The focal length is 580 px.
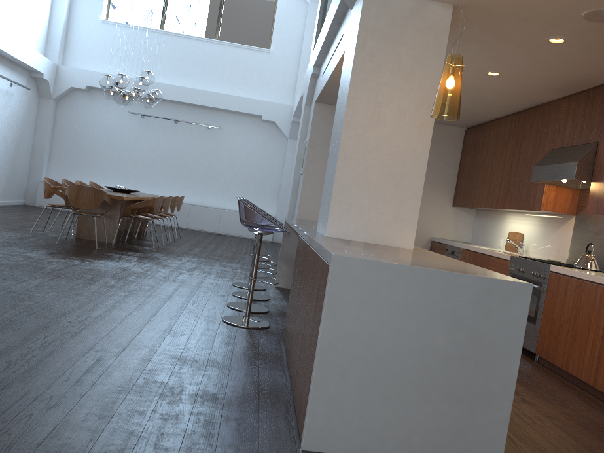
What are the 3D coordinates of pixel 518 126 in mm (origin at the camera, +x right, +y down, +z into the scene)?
(2488, -1154, 6640)

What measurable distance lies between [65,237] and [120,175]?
5.75m

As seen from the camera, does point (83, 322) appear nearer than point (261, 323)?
Yes

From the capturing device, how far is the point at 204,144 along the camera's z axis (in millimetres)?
14294

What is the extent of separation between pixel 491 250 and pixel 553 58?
2.48 m

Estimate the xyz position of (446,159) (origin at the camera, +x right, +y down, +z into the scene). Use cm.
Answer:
(211, -98, 845)

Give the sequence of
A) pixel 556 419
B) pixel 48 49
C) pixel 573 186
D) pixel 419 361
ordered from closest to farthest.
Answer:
pixel 419 361
pixel 556 419
pixel 573 186
pixel 48 49

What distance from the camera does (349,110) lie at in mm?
3808

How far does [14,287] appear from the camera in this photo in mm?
4813

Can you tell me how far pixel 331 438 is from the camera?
2.51 meters

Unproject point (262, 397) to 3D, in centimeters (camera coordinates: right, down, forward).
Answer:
(-21, 91, 308)

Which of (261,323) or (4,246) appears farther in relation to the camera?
(4,246)

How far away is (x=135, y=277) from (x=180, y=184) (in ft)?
27.4

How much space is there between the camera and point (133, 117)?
14133 mm

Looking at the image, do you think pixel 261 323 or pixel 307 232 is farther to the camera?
pixel 261 323

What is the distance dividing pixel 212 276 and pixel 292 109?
25.8 feet

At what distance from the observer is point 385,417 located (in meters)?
2.52

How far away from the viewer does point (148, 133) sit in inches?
558

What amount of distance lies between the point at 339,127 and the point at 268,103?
1041 cm

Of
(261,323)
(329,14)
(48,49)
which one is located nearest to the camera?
(261,323)

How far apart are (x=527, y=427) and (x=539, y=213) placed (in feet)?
12.3

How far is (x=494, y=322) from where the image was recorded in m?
2.53

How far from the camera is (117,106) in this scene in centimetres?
1409
